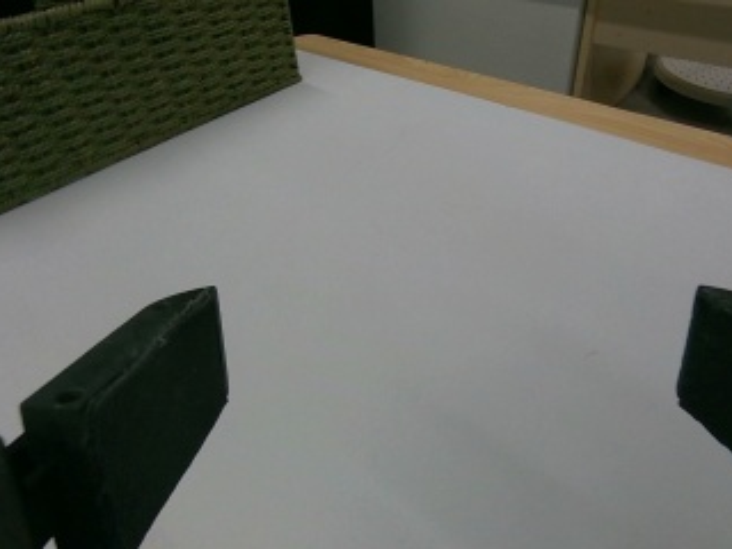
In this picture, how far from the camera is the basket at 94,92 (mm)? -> 413
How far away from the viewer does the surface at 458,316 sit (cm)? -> 27.3
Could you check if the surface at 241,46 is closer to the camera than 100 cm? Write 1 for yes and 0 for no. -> 1
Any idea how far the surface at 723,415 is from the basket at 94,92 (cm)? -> 46.5
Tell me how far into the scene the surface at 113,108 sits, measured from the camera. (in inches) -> 16.8
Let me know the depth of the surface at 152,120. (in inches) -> 17.8
